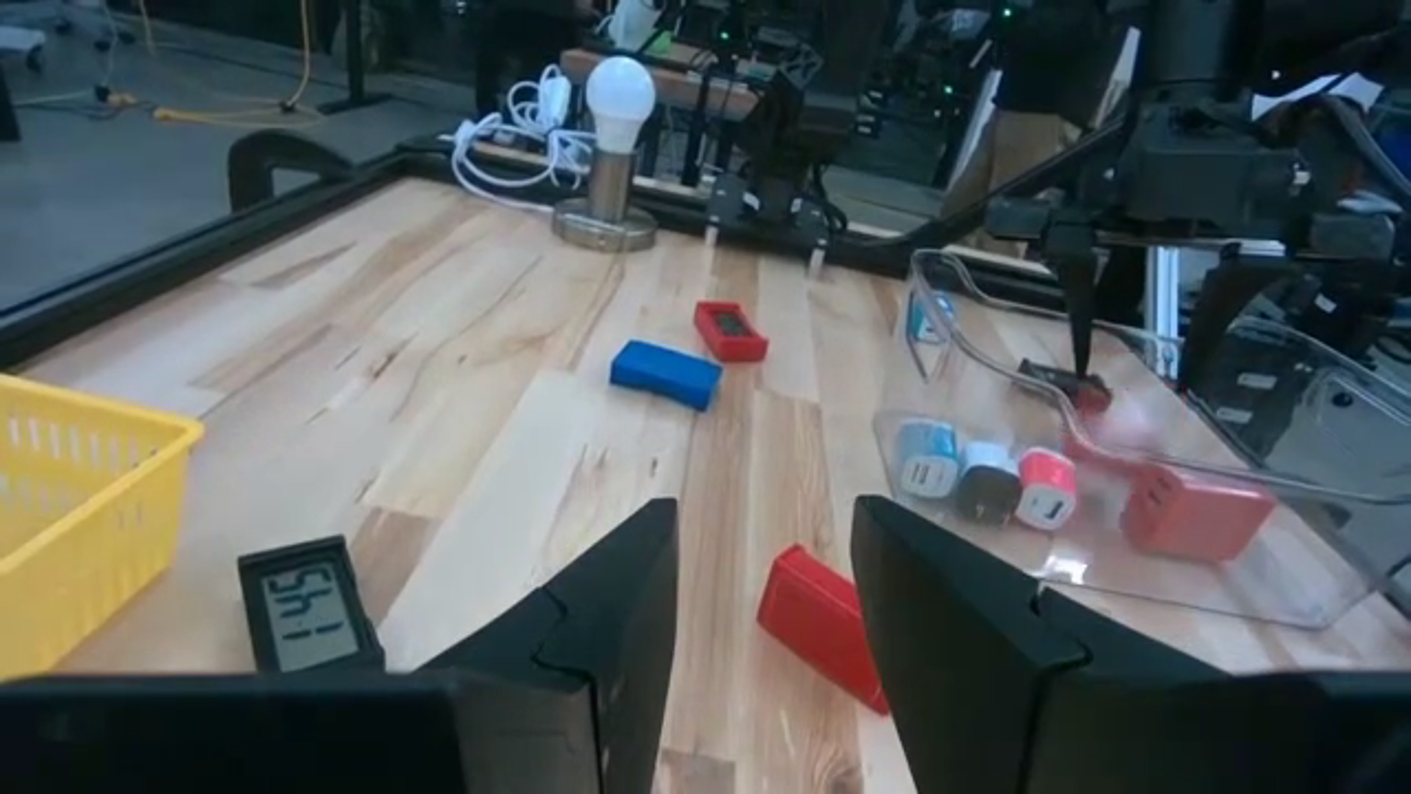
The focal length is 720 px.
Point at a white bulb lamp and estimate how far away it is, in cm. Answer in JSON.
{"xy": [600, 223], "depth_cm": 64.8}
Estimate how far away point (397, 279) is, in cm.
50.6
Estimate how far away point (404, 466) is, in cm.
33.5
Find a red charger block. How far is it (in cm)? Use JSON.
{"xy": [1193, 517], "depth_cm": 33.8}
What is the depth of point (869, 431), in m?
0.45
